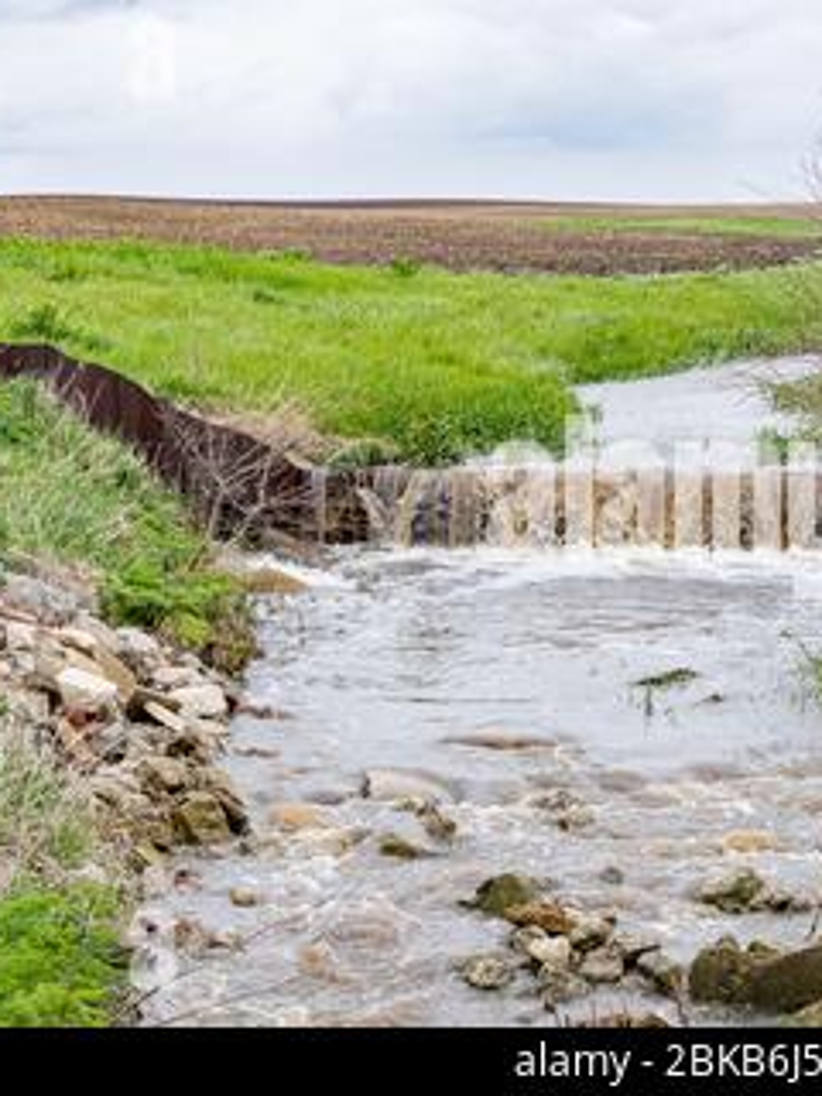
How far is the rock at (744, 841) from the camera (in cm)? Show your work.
Opposite edges: (719, 843), (777, 841)
Actual size ≈ 22.2 cm
Apparent size = √((777 - 719)² + (843 - 841)²) = 58 px
Focal length ≈ 2050 px
Depth = focal length · actual size / apparent size = 2050 · 22.2 / 58 = 784.7 cm
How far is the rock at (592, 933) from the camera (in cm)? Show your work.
Opposite edges: (569, 933), (615, 933)
Actual size ≈ 14.3 cm
Apparent size = 615 - 569 = 46 px
Depth = focal length · actual size / apparent size = 2050 · 14.3 / 46 = 637.3 cm
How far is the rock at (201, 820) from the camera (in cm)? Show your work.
Opposite edges: (169, 817), (227, 817)
Actual size ≈ 22.0 cm
Apparent size = 227 - 169 = 58 px
Depth = focal length · actual size / apparent size = 2050 · 22.0 / 58 = 777.6 cm
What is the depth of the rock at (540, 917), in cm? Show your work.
Opposite edges: (506, 912), (575, 926)
Actual size ≈ 22.5 cm
Apparent size = √((575 - 506)² + (926 - 912)²) = 70 px
Depth = focal length · actual size / apparent size = 2050 · 22.5 / 70 = 658.9 cm
